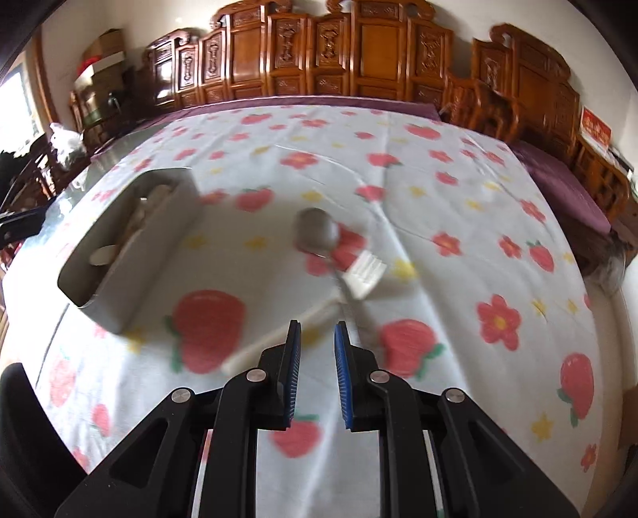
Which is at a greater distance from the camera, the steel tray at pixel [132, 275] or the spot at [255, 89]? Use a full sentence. From the camera's viewpoint, the farther of the steel tray at pixel [132, 275] and the spot at [255, 89] is the spot at [255, 89].
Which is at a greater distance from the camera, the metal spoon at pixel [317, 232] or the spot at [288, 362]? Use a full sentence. From the camera's viewpoint, the farther of the metal spoon at pixel [317, 232] and the spot at [288, 362] is the metal spoon at pixel [317, 232].
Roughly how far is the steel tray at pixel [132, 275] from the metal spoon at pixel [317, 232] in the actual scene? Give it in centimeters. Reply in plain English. Straight-line distance, the steel tray at pixel [132, 275] to the metal spoon at pixel [317, 232]: 18.8 centimeters.
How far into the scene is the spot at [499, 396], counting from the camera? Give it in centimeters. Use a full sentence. Looking through the camera, the spot at [499, 396] is about 13.7 centimeters away.
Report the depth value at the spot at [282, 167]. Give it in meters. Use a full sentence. Measured from the camera, the spot at [282, 167] is 0.332 meters away.
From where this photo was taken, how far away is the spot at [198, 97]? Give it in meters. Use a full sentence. Looking through the camera, the spot at [198, 97] is about 1.129 meters away.
